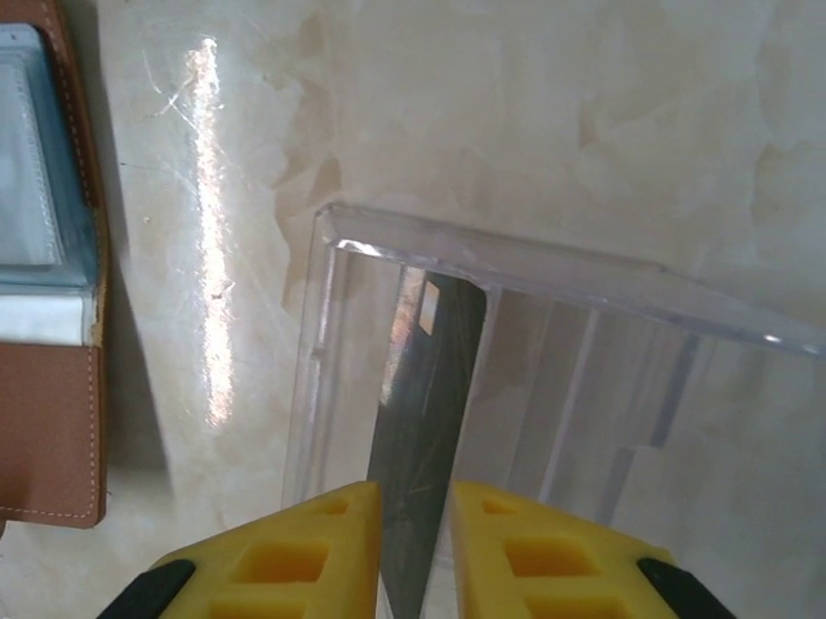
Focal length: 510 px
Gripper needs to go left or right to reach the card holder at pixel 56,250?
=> The answer is left.
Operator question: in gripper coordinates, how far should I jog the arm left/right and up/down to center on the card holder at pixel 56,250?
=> Shift 10.3 centimeters left and 2.6 centimeters up.
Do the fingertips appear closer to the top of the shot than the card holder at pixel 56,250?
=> No.
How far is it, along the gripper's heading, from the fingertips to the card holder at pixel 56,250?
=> Still 7.0 centimeters.
